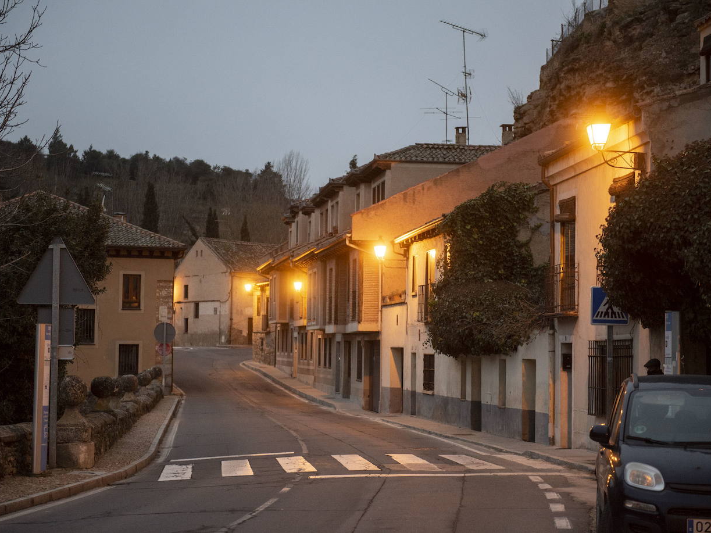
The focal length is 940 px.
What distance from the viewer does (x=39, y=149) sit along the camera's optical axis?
1213 cm

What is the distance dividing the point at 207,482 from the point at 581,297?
9891 millimetres

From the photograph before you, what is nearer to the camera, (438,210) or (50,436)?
(50,436)

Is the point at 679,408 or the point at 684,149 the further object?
the point at 684,149

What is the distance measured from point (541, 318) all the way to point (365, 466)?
8.45 metres

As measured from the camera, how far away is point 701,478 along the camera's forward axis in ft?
24.5

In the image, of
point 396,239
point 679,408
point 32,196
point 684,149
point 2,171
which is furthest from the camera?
point 396,239

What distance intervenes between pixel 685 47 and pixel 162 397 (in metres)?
25.0

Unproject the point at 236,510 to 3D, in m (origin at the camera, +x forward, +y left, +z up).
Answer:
(11.09, 1.41, -2.89)

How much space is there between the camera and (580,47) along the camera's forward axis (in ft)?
132

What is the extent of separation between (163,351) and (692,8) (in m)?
23.3

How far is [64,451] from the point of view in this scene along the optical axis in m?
14.7

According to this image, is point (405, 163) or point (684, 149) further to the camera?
point (405, 163)

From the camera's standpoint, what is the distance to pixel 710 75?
2279 cm

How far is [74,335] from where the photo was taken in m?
13.8

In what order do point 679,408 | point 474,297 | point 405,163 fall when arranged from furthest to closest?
point 405,163, point 474,297, point 679,408

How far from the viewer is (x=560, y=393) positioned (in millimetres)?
22025

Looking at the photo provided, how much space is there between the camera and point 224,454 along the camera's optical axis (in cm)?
1920

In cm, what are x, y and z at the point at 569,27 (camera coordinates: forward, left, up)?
(4597, -1045, 1170)

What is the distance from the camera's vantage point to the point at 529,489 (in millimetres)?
13169

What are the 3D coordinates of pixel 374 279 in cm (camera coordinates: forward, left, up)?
(3967, -79, -57)

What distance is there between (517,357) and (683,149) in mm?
10551

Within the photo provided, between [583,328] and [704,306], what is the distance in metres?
6.50
